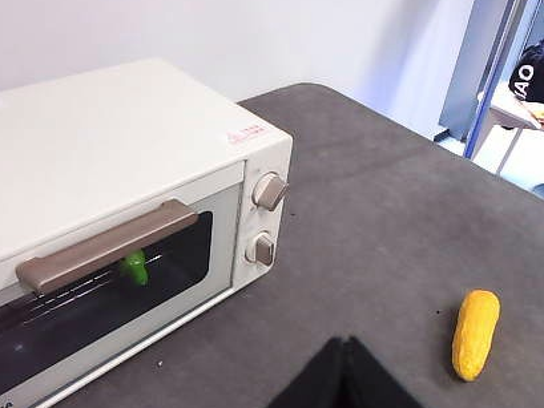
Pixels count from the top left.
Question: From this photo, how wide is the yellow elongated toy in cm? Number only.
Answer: 4

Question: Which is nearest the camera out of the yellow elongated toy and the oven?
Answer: oven

